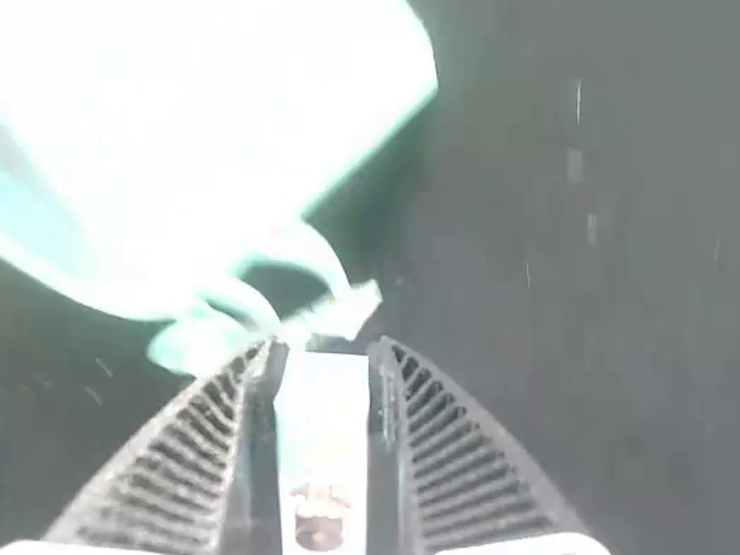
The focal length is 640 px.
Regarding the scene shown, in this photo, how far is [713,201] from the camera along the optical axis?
318 millimetres

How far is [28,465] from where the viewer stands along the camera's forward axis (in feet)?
0.766

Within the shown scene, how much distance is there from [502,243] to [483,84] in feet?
0.263

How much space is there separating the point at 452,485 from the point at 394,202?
20.2 cm

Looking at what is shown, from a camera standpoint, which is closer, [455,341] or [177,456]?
[177,456]

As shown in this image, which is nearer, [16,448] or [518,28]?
[16,448]

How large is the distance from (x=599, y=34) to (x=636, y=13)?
0.027m

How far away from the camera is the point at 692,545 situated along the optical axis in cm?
27.4

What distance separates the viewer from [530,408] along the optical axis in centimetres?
27.4

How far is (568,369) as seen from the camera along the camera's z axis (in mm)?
281

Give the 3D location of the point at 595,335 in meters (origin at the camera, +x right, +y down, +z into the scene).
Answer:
(0.101, 0.026, 0.288)

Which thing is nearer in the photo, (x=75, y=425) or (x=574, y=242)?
(x=75, y=425)

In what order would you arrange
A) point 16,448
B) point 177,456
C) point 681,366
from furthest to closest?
point 681,366, point 16,448, point 177,456

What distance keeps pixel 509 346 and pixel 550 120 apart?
11.4 cm

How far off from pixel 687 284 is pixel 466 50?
0.503 feet

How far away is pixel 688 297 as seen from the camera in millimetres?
302

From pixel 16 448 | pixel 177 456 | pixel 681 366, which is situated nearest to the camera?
pixel 177 456

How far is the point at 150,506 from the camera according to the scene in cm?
8.9

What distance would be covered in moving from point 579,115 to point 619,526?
18.9 cm

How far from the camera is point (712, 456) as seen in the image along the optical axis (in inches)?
11.26

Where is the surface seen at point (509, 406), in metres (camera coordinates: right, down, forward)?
(0.059, 0.055, 0.272)

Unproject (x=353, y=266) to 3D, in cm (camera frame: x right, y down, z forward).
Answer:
(-0.7, -0.5, 27.4)

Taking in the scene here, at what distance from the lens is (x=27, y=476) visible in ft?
0.762
